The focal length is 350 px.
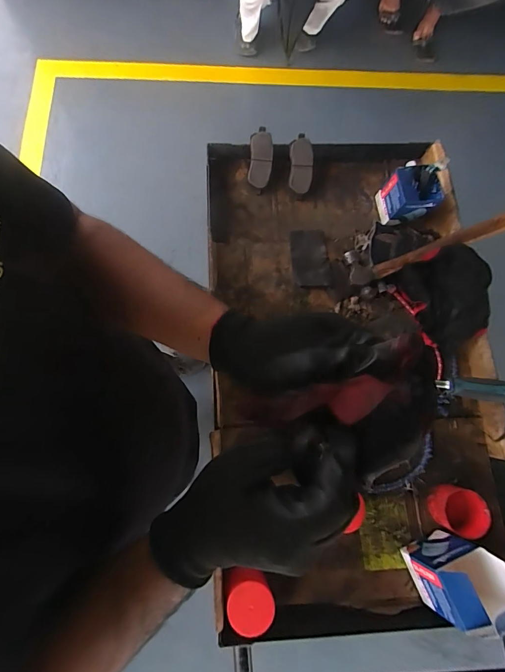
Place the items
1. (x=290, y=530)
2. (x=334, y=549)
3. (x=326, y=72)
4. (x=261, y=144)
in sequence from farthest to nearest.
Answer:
1. (x=326, y=72)
2. (x=261, y=144)
3. (x=334, y=549)
4. (x=290, y=530)

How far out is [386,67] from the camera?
206.7 cm

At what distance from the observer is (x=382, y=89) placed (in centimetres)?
207.8

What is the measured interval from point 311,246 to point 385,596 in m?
0.581

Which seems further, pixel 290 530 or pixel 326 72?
pixel 326 72

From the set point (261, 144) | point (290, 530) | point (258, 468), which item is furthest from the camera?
point (261, 144)

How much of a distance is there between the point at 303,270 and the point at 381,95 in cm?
206.3

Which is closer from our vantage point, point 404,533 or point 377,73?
point 404,533

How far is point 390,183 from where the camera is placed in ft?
2.231

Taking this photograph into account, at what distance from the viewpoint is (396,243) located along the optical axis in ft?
2.315

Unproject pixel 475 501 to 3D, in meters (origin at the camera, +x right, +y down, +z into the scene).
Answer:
(0.335, 0.246, 0.584)

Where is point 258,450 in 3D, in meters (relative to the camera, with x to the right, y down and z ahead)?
(0.003, 0.080, 0.260)

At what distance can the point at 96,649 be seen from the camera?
262 millimetres

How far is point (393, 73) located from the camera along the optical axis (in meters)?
2.055

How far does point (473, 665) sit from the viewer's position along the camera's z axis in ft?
1.956

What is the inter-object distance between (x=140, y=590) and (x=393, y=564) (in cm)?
47.4

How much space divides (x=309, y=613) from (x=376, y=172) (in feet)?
2.650

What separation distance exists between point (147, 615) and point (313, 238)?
0.604 metres

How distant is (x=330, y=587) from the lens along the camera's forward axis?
577 millimetres

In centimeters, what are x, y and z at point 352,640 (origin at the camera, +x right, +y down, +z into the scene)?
(15.5, 47.9, 61.4)

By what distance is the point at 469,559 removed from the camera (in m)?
0.524

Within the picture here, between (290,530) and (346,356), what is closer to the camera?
(290,530)

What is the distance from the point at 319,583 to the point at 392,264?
540mm
